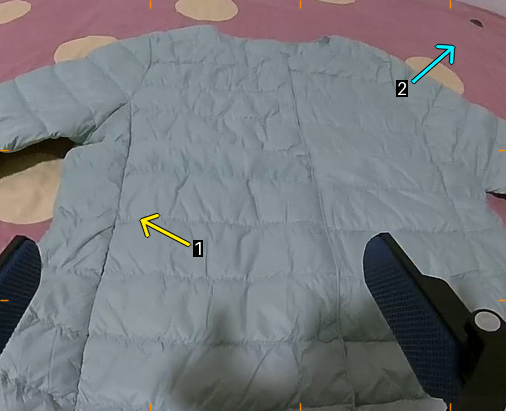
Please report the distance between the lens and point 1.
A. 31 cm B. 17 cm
A
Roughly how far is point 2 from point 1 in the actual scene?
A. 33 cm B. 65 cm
B
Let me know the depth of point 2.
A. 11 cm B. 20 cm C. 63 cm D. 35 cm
C
